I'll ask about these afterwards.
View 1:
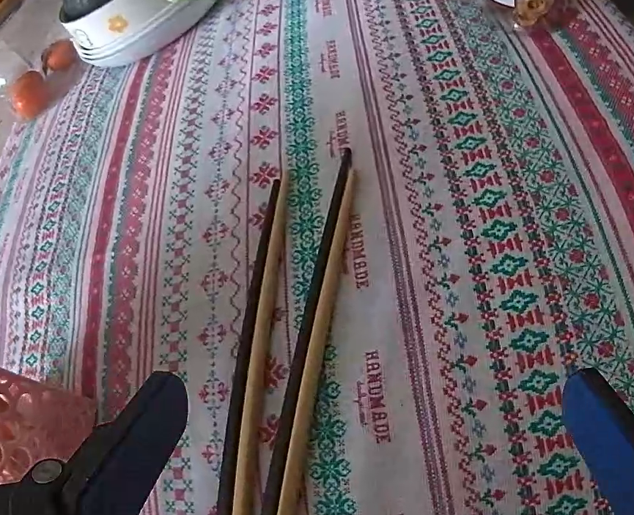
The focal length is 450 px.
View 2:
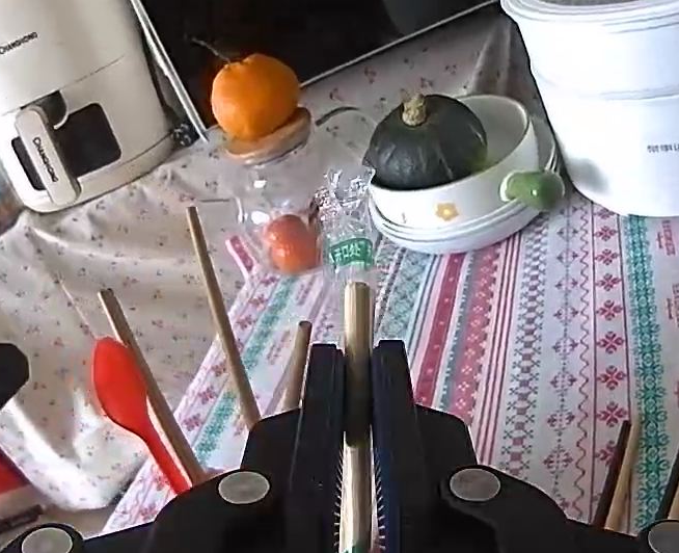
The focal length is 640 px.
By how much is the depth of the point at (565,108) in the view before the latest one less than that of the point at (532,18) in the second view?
198 millimeters
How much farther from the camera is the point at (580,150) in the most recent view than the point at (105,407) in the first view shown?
227 millimeters
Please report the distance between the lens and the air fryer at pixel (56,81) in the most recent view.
657 millimeters
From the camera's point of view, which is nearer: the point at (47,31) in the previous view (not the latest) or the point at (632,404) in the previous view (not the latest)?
The point at (632,404) in the previous view (not the latest)
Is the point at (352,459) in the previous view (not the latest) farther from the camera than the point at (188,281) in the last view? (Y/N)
N
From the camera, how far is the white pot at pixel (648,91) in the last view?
375 millimeters
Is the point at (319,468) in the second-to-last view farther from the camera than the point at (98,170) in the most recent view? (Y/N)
N
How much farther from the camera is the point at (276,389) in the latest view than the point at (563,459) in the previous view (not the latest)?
344 millimeters
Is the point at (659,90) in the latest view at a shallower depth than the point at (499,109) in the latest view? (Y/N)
Y
